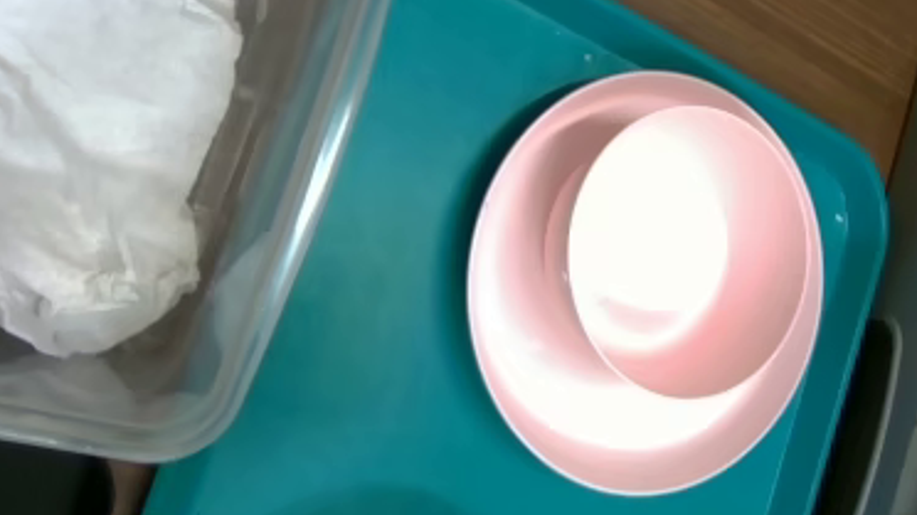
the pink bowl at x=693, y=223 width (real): 112 millimeters.
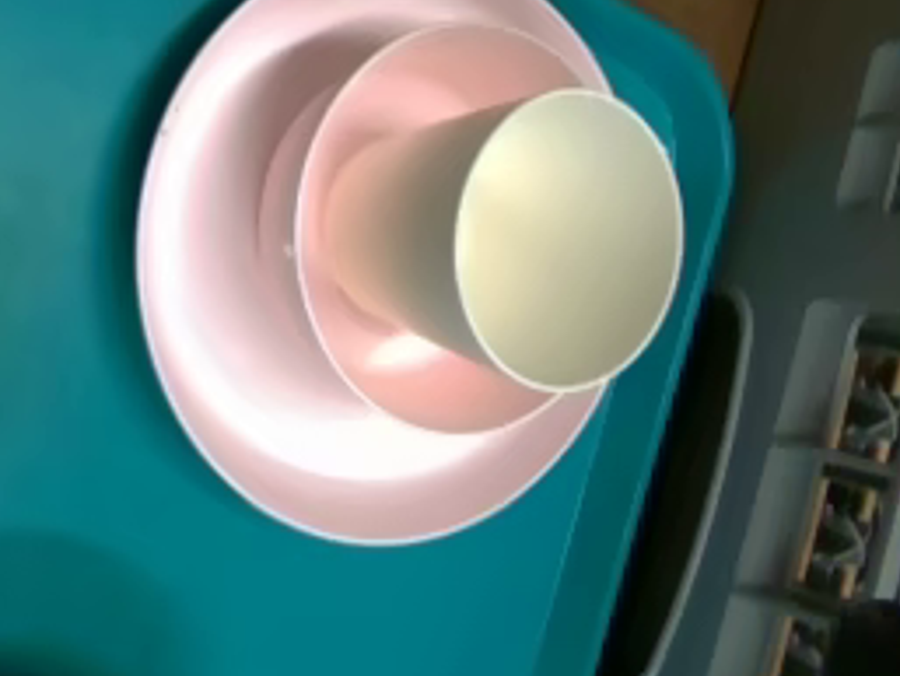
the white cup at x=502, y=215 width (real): 91 millimeters.
